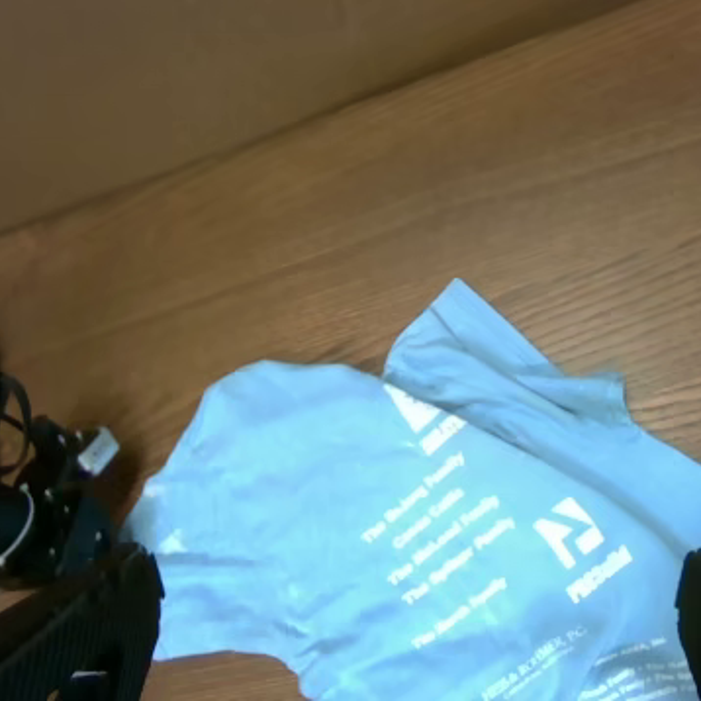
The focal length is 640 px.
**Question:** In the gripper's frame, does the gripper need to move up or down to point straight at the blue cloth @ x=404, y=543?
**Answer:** Down.

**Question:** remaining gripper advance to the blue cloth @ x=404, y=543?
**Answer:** 0.328m.

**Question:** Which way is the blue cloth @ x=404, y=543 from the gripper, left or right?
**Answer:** Left.

